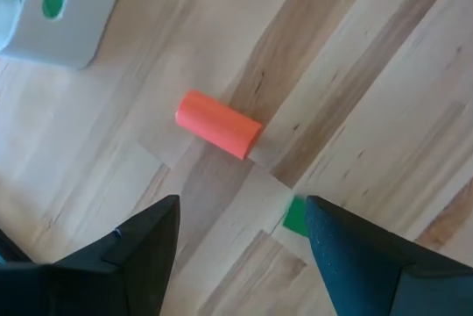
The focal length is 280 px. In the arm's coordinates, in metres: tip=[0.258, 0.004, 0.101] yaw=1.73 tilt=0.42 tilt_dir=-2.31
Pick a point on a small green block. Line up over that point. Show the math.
Small green block: pixel (296, 216)
Going straight down, the gripper lands at: (275, 181)
Error right in the image ≈ 0.016 m
Error up in the image ≈ -0.024 m
Image right, in the arm's axes = (cos(yaw), sin(yaw)) = (cos(1.73), sin(1.73)) = (-0.159, 0.987)
Image up, in the arm's axes = (-sin(yaw), cos(yaw)) = (-0.987, -0.159)
Move = error right × image right + error up × image up = 0.016 × (-0.159, 0.987) + (-0.024) × (-0.987, -0.159) = (0.021, 0.020) m
New position = tip + move = (0.258, 0.004) + (0.021, 0.020) = (0.279, 0.024) m
Length of the move = √(0.021² + 0.020²) = 0.029 m
Lined up already (within 0.02 m)? 0.029 ≥ 0.02, so no
